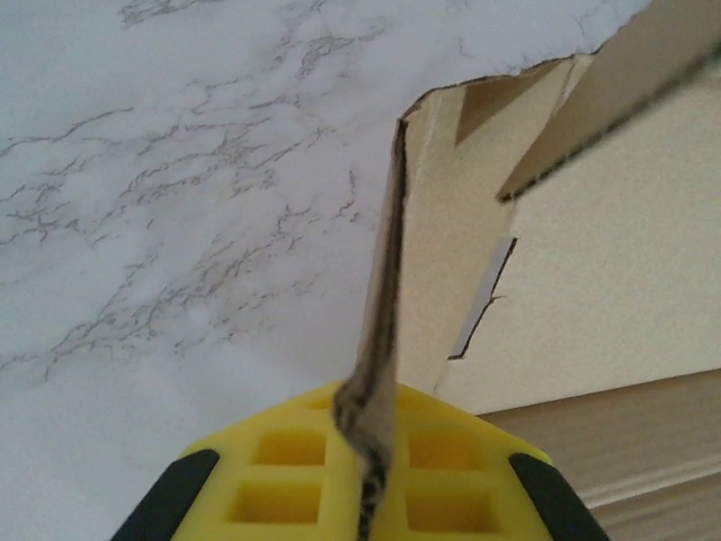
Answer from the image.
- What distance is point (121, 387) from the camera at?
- 174 millimeters.
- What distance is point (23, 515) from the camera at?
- 155 millimeters.
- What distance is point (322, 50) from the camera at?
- 249 millimeters.
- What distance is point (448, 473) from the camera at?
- 59 millimeters.
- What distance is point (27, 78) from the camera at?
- 202 millimeters.
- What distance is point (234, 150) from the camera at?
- 217 millimeters.
